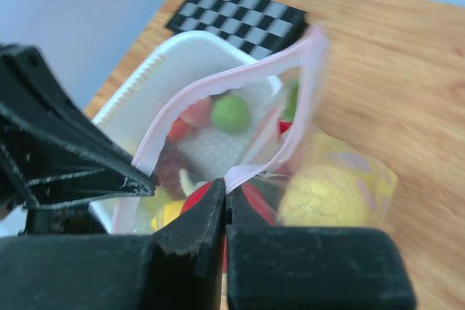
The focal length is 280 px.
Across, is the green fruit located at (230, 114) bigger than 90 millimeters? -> No.
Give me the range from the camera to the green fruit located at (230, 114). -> About 506 millimeters.
